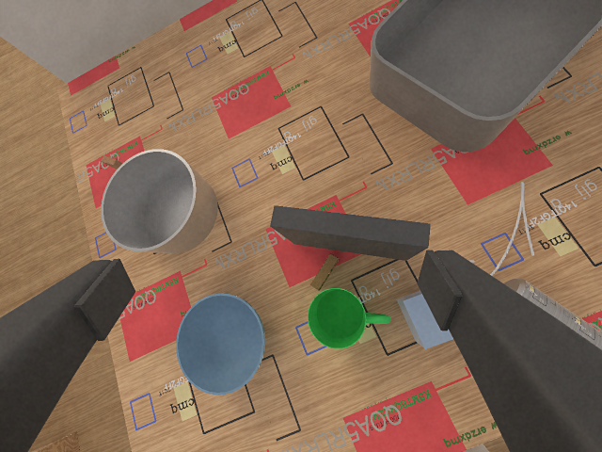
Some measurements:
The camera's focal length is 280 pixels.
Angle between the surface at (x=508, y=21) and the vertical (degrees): 90
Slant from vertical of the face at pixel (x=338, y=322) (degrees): 90
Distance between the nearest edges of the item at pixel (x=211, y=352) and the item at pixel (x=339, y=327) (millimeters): 69
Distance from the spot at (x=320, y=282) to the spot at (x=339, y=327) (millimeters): 73
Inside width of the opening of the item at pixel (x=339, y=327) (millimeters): 73
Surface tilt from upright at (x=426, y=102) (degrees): 0
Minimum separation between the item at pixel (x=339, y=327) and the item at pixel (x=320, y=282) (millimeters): 9
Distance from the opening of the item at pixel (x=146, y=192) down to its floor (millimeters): 82
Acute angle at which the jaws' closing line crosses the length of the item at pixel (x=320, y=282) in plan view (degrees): 54
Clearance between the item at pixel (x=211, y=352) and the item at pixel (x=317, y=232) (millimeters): 110
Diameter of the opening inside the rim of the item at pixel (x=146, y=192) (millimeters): 161
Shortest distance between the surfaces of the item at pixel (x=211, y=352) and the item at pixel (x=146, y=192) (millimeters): 96
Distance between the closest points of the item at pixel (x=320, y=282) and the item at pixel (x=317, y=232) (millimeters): 7
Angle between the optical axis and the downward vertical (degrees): 17
